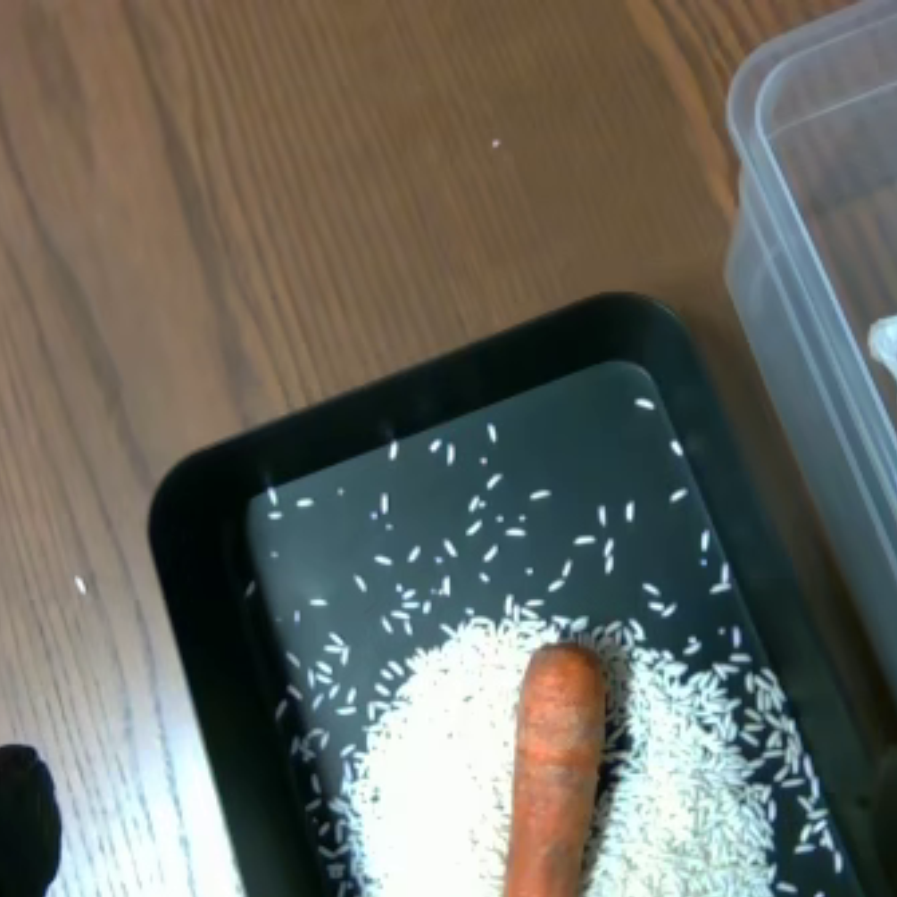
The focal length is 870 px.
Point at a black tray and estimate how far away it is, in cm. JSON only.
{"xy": [255, 552], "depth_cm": 31.9}
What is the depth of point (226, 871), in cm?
30.8
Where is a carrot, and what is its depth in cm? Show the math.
Position in the image: (560, 718)
Edges: (513, 802), (590, 808)
Size in pixels = √((590 − 513)² + (808 − 802)²) = 77 px
Physical size ≈ 2.4 cm
Depth = focal length × physical size / size in pixels = 870 × 2.4 / 77 = 27.1 cm
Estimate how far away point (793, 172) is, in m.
0.278
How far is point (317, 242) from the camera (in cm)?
33.8
